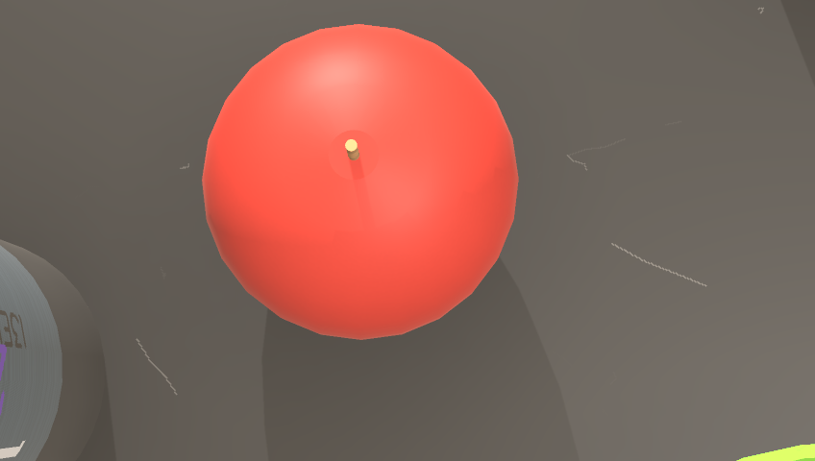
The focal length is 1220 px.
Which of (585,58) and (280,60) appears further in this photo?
(585,58)

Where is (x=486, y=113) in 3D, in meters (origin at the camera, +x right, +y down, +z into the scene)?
(0.018, -0.027, 0.280)

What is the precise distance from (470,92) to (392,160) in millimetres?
28

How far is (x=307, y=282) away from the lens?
10.66 inches

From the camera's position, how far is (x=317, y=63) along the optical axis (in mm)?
272

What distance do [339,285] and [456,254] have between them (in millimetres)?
27

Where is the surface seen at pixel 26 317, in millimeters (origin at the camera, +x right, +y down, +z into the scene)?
(-84, 19, 268)

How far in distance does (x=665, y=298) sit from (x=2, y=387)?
0.173 metres

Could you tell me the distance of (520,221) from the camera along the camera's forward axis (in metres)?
0.332

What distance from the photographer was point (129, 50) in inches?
13.36

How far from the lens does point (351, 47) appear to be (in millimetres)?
275

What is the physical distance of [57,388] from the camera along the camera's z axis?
11.18 inches

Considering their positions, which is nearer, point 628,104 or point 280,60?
point 280,60

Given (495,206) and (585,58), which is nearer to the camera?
(495,206)

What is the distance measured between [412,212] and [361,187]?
0.041 ft

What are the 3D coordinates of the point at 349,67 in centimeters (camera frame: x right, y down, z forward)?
(-1.3, -3.6, 27.1)

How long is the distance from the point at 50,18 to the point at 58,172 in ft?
0.144

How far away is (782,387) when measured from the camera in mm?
326

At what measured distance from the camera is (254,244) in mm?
272

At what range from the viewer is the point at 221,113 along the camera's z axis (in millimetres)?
286

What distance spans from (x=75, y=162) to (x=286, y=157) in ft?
0.314
